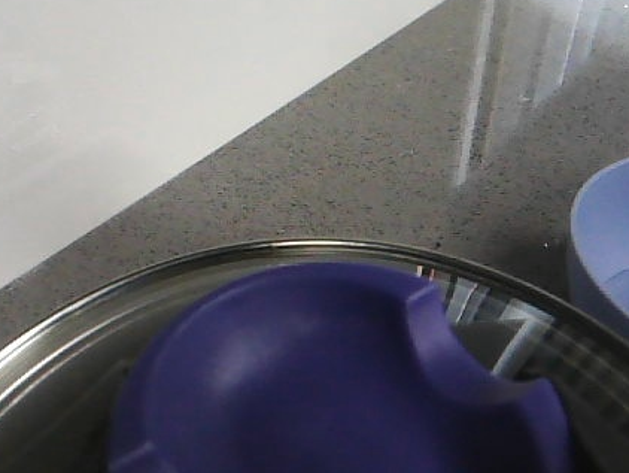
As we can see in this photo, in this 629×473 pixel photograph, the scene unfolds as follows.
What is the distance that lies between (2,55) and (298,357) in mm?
280

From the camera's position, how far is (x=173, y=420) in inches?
3.76

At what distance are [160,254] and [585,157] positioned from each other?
0.27 m

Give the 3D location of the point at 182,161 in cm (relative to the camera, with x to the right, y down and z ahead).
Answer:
(-8.1, -4.6, 45.3)

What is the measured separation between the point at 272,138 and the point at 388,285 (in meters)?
0.38

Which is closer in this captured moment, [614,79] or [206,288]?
[206,288]

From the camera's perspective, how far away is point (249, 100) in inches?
19.23

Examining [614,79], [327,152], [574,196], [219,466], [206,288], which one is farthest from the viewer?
[614,79]

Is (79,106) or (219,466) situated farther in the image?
(79,106)

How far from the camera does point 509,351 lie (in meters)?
0.18

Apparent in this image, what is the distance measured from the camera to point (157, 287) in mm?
186

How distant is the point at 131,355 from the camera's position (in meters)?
0.17

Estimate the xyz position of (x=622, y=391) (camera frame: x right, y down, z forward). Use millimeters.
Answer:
(73, 37, 174)

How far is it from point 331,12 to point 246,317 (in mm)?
454

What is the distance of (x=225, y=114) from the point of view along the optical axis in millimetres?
473

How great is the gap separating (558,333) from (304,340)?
3.84 inches

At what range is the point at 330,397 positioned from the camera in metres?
0.10

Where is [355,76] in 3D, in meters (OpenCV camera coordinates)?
(0.030, -0.118, 0.541)

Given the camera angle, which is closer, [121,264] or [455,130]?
[121,264]

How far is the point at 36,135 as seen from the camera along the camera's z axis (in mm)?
362

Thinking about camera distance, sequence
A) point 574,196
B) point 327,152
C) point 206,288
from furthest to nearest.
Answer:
point 327,152 → point 574,196 → point 206,288

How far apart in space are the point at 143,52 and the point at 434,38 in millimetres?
273

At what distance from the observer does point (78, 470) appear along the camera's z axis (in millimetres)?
94
